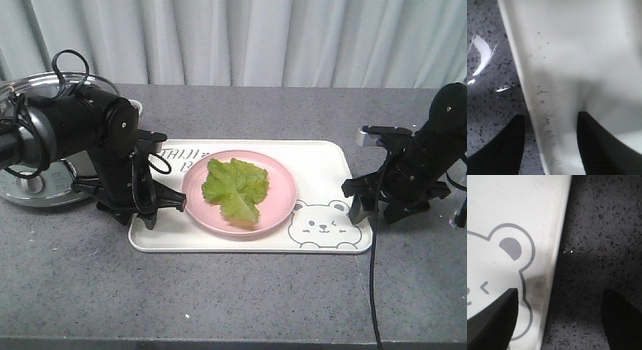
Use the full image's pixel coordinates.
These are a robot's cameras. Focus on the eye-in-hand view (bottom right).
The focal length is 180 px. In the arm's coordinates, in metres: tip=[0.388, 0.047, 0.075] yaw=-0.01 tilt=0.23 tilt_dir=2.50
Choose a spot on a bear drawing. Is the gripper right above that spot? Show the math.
Bear drawing: at (467, 280)
Spot straight below the gripper: (563, 295)
Error right in the picture: about -0.072 m
Error up in the picture: about 0.007 m
Picture right, in the arm's axes = (cos(yaw), sin(yaw)) = (cos(-0.01), sin(-0.01)) = (1.000, -0.010)
Picture up, in the arm's axes = (-sin(yaw), cos(yaw)) = (0.010, 1.000)
Move = error right * picture right + error up * picture up = -0.072 * (1.000, -0.010) + 0.007 * (0.010, 1.000) = (-0.072, 0.008) m
Goal = tip + move = (0.388, 0.047) + (-0.072, 0.008) = (0.316, 0.055) m
Distance to move = sqrt((-0.072)^2 + 0.008^2) = 0.072 m
Lined up (within 0.02 m)? 0.072 >= 0.02, so no
